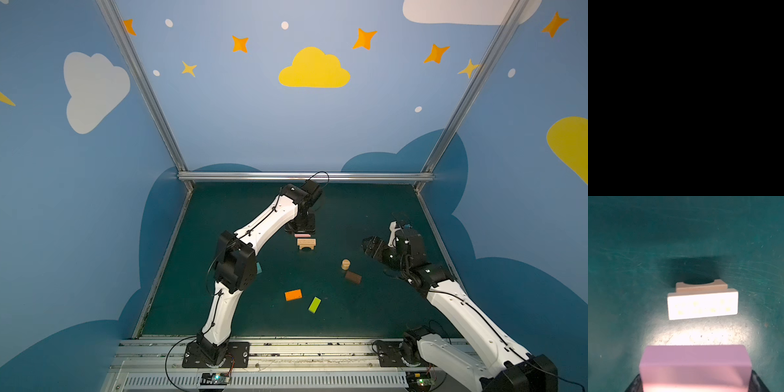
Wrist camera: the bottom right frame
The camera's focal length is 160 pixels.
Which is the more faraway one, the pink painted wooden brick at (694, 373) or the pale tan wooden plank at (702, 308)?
The pale tan wooden plank
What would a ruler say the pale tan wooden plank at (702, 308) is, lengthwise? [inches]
3in
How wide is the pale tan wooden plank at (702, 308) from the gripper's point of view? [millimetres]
26mm
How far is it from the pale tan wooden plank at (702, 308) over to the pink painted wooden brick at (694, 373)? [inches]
3in
